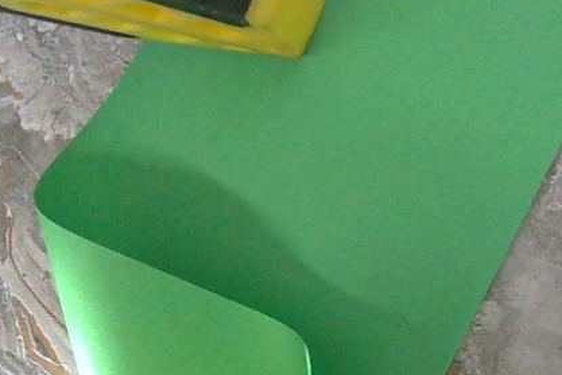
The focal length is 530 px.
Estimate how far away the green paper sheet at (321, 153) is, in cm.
12.3
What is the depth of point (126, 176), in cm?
12.5
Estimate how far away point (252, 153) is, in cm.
11.8
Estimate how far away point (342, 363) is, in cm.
10.8
